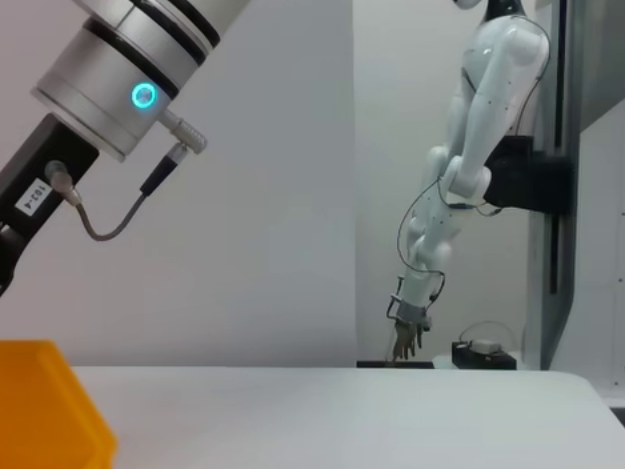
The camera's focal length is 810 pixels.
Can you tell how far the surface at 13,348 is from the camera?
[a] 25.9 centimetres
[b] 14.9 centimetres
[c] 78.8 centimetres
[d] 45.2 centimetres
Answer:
[d]
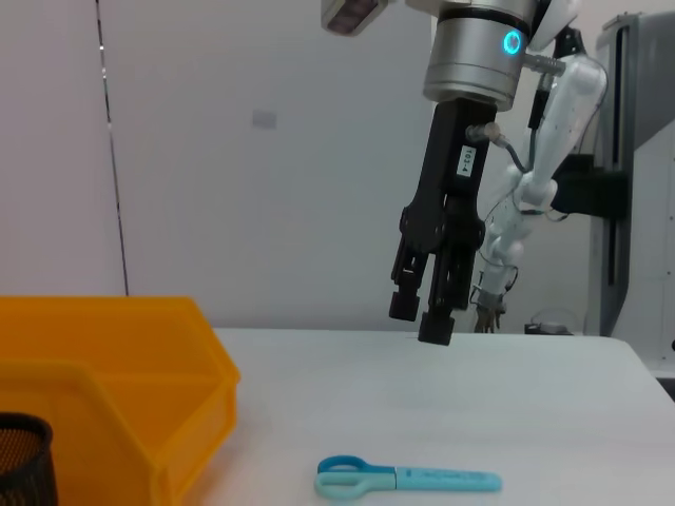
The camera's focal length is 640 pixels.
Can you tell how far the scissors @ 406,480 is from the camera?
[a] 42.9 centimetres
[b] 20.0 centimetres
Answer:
[a]
